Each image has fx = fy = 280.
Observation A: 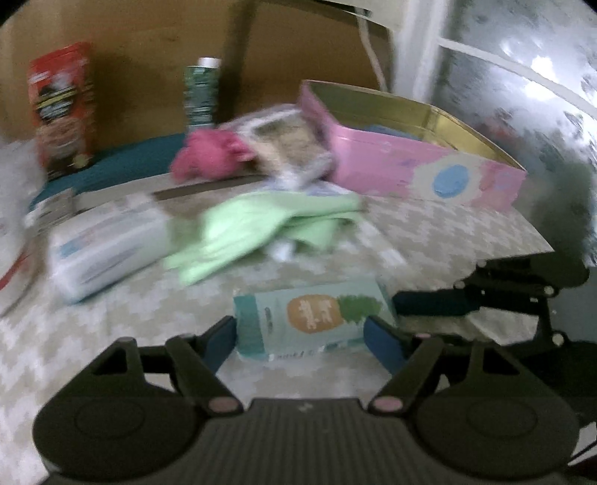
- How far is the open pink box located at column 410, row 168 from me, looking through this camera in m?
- Looks like 0.263 metres.
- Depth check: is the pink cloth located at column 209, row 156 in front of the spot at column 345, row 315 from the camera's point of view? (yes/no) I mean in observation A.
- No.
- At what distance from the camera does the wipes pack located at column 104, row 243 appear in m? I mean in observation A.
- It's about 0.142 metres away.
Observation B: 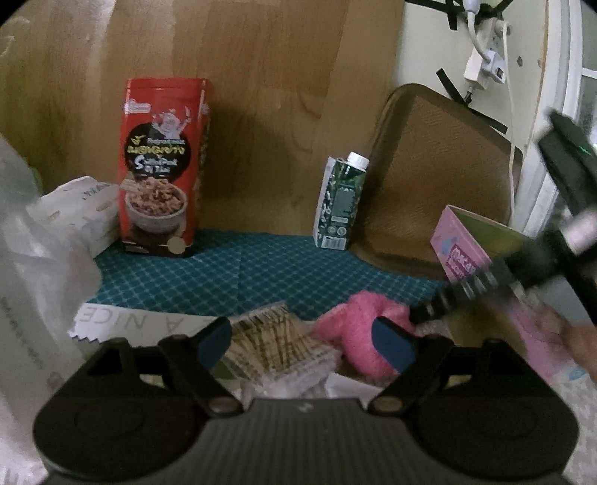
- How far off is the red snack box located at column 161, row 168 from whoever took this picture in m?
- Maybe 0.228 metres.
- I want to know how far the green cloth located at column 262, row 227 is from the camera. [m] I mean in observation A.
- Somewhere near 0.177 metres.
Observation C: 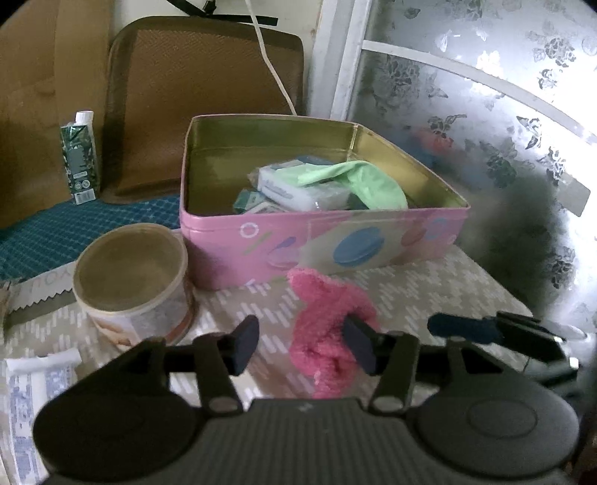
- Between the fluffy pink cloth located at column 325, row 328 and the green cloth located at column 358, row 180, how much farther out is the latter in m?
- Roughly 0.147 metres.
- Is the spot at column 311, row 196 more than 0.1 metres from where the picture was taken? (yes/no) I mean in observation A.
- Yes.
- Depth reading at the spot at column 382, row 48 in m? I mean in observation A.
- 0.456 metres, roughly.
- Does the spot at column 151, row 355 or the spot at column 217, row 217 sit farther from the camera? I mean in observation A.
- Farther: the spot at column 217, row 217
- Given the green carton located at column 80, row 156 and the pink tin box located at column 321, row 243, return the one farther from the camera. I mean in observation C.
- the green carton
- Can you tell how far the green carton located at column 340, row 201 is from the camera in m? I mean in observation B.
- Depth: 0.343 metres.
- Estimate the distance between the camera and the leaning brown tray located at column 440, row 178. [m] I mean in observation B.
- Roughly 0.403 metres.
